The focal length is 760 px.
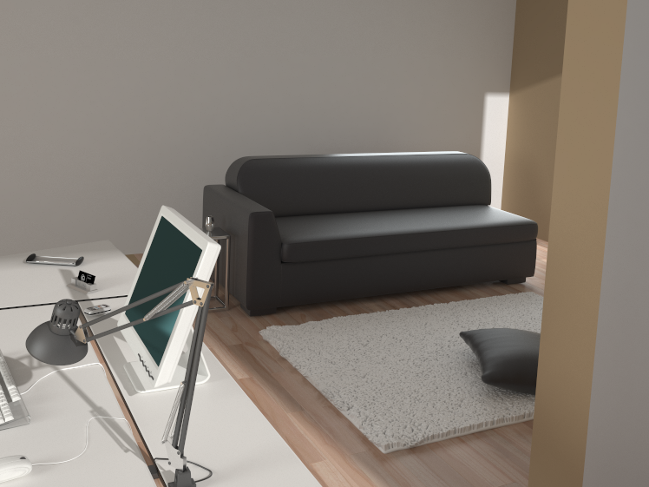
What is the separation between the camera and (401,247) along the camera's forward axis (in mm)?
4948

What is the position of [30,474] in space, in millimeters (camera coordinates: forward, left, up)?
(1698, 620, -483)

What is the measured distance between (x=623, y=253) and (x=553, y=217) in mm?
261

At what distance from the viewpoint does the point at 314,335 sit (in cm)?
433

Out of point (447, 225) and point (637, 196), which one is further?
point (447, 225)

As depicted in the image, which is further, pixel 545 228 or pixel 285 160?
pixel 545 228

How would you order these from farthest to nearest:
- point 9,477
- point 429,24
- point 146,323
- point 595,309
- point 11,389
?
point 429,24 → point 595,309 → point 146,323 → point 11,389 → point 9,477

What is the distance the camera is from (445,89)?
6759 mm

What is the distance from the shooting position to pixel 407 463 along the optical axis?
315 cm

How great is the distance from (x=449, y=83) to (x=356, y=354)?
3.47 metres

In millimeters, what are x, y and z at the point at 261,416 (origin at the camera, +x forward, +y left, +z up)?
(1987, 157, -428)

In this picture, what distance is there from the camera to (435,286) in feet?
17.0

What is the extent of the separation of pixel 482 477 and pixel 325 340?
1.38 meters

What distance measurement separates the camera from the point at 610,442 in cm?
265

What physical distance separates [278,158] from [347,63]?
1424mm

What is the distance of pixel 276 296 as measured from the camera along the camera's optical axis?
15.3 ft

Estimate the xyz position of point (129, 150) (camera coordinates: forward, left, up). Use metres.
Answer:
(5.67, 1.45, 0.69)

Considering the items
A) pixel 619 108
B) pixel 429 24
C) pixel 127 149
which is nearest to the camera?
pixel 619 108

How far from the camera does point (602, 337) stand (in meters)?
2.52

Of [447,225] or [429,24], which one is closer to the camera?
[447,225]

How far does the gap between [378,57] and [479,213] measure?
5.72ft

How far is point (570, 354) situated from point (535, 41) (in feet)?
15.6

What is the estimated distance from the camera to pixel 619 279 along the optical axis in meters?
2.49
